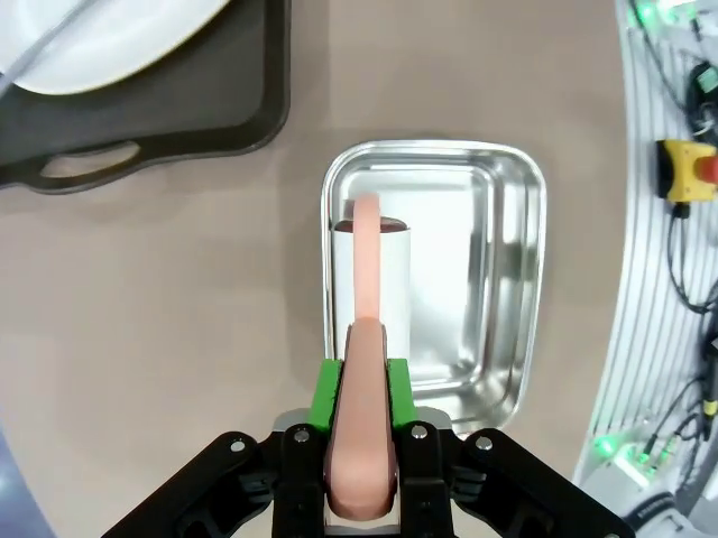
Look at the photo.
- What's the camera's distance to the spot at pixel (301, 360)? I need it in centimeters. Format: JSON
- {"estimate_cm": 28.4}
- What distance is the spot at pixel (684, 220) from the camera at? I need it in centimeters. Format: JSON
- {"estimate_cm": 44.6}
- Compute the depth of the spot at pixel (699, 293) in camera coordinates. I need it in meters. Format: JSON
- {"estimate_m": 0.479}
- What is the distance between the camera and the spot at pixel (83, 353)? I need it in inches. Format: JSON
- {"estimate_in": 10.6}
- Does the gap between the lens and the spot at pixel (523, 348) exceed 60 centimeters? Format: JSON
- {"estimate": false}
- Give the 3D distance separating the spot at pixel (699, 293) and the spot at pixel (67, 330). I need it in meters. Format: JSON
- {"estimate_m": 0.795}
